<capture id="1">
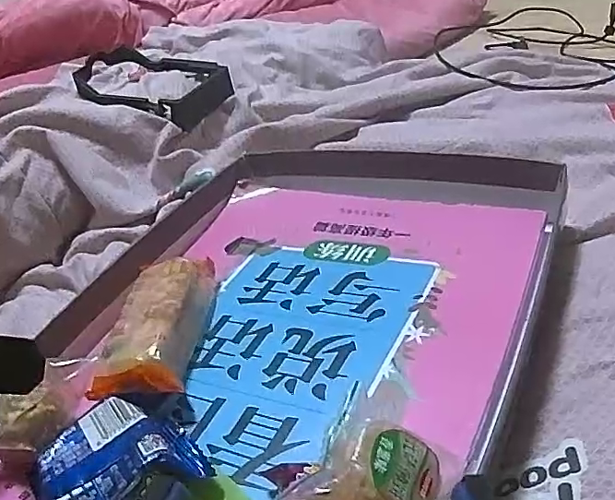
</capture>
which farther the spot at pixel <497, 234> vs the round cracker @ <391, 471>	the spot at pixel <497, 234>
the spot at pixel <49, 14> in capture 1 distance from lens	751 mm
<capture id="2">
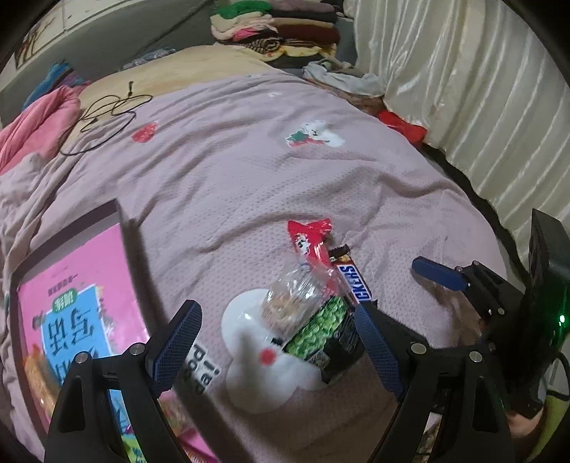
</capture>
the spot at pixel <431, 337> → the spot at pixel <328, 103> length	428 mm
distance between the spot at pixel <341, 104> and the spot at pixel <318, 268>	388 mm
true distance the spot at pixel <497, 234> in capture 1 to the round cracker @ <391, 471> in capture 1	180 mm
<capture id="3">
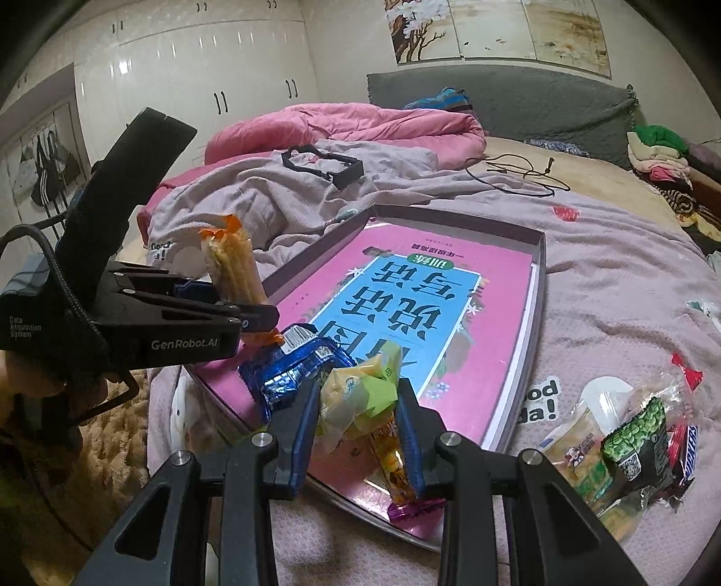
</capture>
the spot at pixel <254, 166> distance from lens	404 mm
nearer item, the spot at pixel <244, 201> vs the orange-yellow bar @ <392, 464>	the orange-yellow bar @ <392, 464>
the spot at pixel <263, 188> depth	378 mm
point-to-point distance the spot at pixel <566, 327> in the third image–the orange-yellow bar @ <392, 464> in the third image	177 mm
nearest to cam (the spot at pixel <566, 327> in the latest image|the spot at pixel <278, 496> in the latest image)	the spot at pixel <278, 496> in the latest image
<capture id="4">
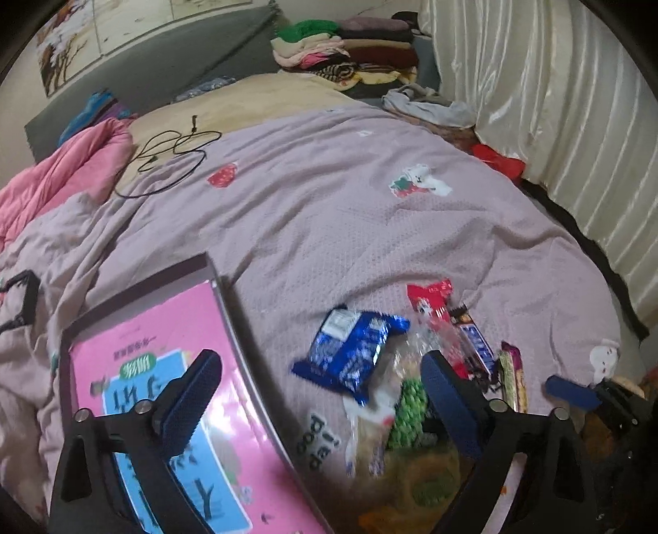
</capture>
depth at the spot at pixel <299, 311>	211 mm
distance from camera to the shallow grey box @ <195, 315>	210 mm
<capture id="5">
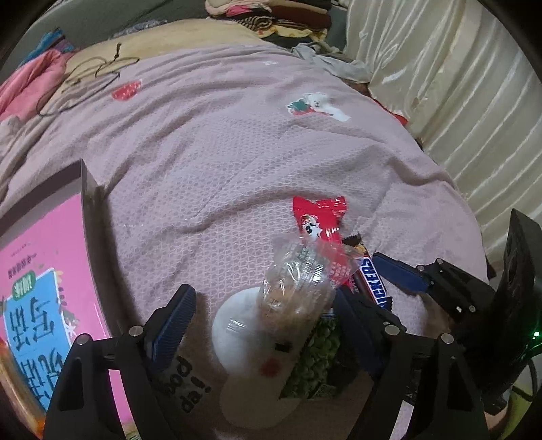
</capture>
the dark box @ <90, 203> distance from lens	115 mm
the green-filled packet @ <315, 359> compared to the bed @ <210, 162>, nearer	the green-filled packet
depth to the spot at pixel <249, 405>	97 mm
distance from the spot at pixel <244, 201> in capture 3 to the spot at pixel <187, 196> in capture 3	94 mm
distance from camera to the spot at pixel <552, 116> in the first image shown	437 mm
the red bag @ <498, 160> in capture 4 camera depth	951 mm
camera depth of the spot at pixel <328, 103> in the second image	369 mm
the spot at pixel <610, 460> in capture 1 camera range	166 mm
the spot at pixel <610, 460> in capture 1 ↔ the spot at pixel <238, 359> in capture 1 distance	165 mm
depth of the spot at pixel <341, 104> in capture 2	374 mm
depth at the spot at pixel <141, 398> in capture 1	233 mm
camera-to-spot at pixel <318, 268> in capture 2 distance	153 mm
